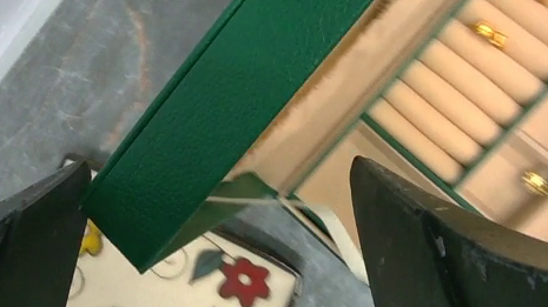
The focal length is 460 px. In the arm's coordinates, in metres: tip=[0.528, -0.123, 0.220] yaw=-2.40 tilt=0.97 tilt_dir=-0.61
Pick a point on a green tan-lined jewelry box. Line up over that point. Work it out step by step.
Green tan-lined jewelry box: pixel (414, 29)
Where the gripper would land: (220, 170)
Offset right in the image ≈ 0.071 m
Offset up in the image ≈ 0.073 m
Image right, in the arm's axes = (cos(yaw), sin(yaw)) = (cos(-2.40), sin(-2.40)) = (-0.737, -0.675)
Image up, in the arm's axes = (-sin(yaw), cos(yaw)) = (0.675, -0.737)
Move = offset right × image right + offset up × image up = 0.071 × (-0.737, -0.675) + 0.073 × (0.675, -0.737) = (-0.003, -0.102) m
Target = tip + move = (0.528, -0.123) + (-0.003, -0.102) = (0.525, -0.225) m
Length of the move = √((-0.003)² + (-0.102)²) = 0.102 m
Lined up to begin with (within 0.02 m)? 0.102 ≥ 0.02, so no
